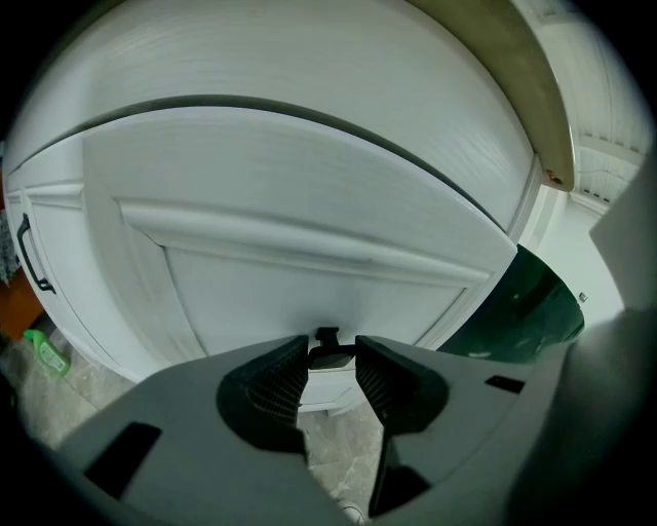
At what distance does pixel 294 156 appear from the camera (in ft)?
0.151

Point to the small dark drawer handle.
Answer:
[325, 340]
